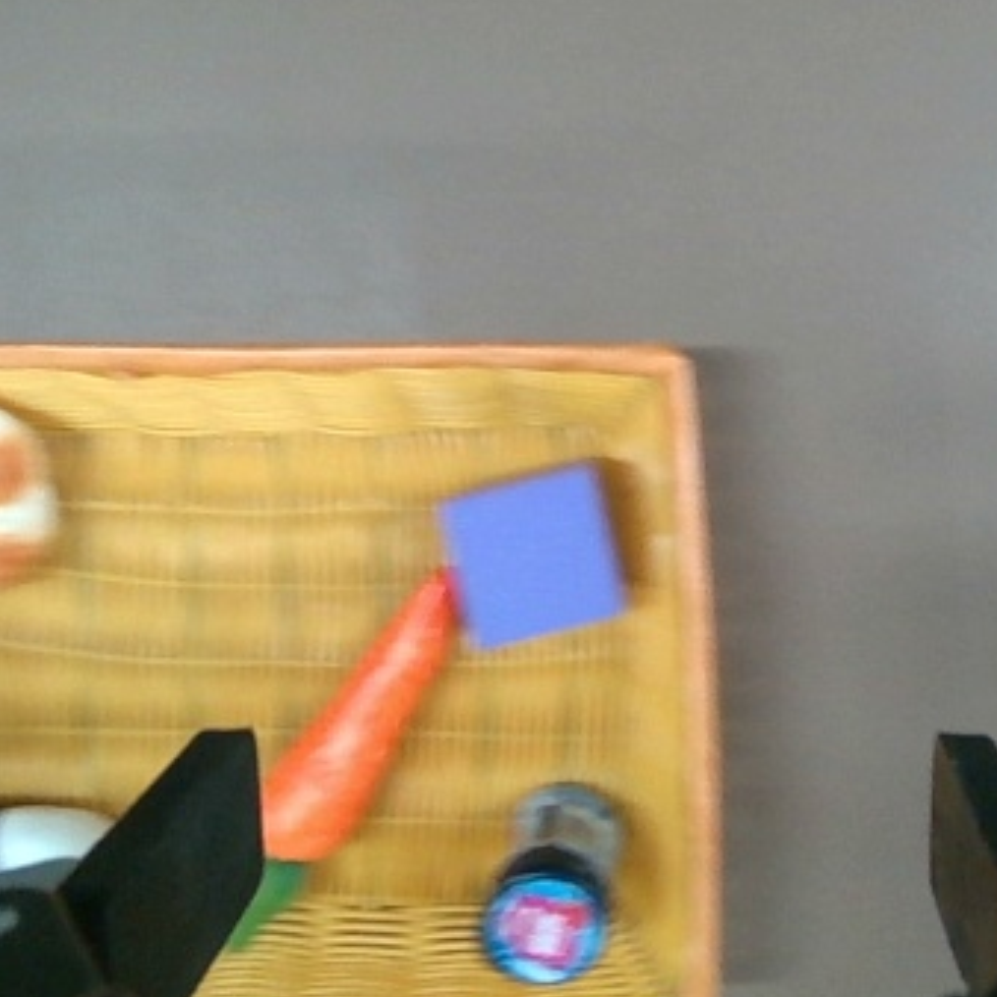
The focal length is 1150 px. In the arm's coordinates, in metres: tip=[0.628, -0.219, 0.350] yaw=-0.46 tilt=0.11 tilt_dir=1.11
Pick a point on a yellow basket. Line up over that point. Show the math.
Yellow basket: at (249, 491)
Where the gripper would land: (644, 539)
Offset right in the picture ≈ -0.178 m
Offset up in the picture ≈ 0.020 m
Picture right, in the arm's axes = (cos(yaw), sin(yaw)) = (cos(-0.46), sin(-0.46)) = (0.896, -0.444)
Picture up, in the arm's axes = (-sin(yaw), cos(yaw)) = (0.444, 0.896)
Move = offset right × picture right + offset up × picture up = -0.178 × (0.896, -0.444) + 0.020 × (0.444, 0.896) = (-0.151, 0.097) m
Target = tip + move = (0.628, -0.219) + (-0.151, 0.097) = (0.477, -0.122) m
Length of the move = √((-0.151)² + 0.097²) = 0.179 m
Lined up already (within 0.02 m)? 0.179 ≥ 0.02, so no
